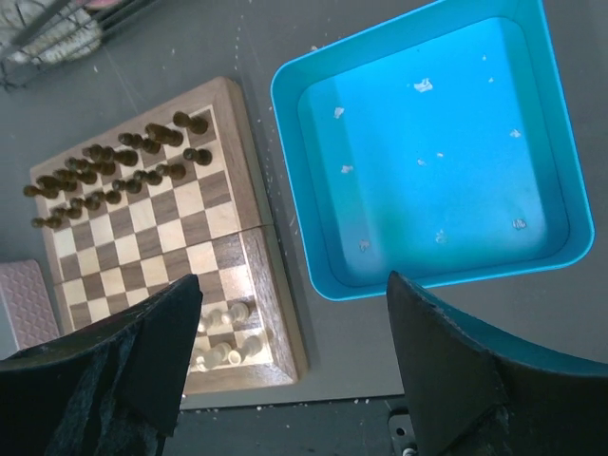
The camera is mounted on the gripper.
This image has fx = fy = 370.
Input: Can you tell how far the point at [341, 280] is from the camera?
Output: Around 13.0 inches.
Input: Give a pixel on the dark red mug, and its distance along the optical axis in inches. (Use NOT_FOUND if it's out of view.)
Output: NOT_FOUND
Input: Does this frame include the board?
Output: Yes.
